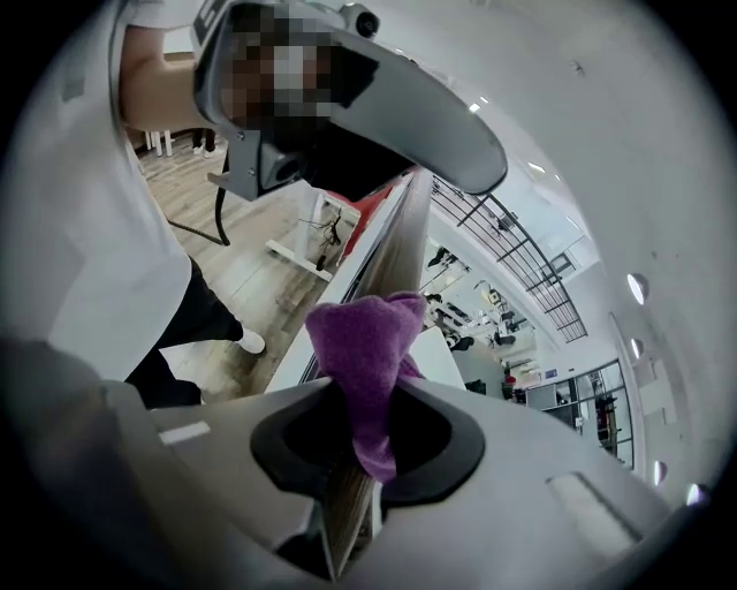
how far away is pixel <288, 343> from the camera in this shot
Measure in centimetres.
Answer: roughly 92.5 cm
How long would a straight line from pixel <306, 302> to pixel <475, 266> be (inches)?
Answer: roughly 129.2 in
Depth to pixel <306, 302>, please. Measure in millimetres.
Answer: roughly 1106 mm
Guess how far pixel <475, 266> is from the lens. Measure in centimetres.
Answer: roughly 319.1 cm
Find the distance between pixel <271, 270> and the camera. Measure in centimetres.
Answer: roughly 109.2 cm
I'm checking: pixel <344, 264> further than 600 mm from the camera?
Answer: yes
